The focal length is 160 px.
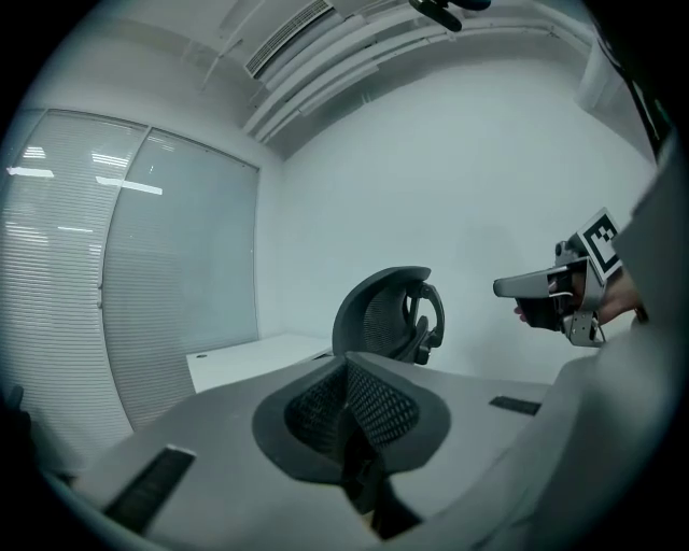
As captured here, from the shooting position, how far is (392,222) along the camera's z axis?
88.2 centimetres

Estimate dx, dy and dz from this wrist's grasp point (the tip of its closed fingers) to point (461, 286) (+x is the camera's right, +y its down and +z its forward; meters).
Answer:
(0.547, 0.011, 0.571)

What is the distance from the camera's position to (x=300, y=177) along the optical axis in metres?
1.339

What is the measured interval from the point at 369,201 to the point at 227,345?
1.387 metres

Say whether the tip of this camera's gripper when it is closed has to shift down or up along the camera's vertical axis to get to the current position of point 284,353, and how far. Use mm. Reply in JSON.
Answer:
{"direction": "down", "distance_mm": 382}

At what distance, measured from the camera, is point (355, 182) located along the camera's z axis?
1021 mm

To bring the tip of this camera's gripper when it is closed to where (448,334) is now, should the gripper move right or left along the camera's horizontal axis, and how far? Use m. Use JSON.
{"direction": "right", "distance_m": 0.504}

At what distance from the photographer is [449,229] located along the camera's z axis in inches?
28.13

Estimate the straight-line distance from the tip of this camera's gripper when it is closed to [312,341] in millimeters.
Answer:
1023

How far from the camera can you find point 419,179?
0.793 m

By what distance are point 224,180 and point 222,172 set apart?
0.073 meters

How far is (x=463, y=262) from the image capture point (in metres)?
0.677

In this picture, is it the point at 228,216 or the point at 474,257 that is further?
the point at 228,216

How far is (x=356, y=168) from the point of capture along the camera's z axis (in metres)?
1.020

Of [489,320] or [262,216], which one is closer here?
[489,320]

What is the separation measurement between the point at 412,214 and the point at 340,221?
476mm

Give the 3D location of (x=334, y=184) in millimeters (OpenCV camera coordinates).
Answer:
(-82, -665, 1123)

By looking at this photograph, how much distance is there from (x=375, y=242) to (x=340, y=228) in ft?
0.907

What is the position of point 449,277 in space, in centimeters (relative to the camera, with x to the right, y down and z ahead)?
(50.7, 1.8, 71.3)

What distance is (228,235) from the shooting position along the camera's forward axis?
1.059 m

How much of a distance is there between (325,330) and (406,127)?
4.949 ft

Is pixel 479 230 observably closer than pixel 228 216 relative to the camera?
Yes

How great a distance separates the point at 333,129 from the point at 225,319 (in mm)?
1775

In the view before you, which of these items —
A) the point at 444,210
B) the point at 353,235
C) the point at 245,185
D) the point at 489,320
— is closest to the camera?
the point at 489,320

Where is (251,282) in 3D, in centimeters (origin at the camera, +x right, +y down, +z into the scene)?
(-74.7, 7.3, 118.5)

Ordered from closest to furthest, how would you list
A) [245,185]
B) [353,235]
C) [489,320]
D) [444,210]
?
[489,320] < [444,210] < [353,235] < [245,185]

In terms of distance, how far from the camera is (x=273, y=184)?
142.6 centimetres
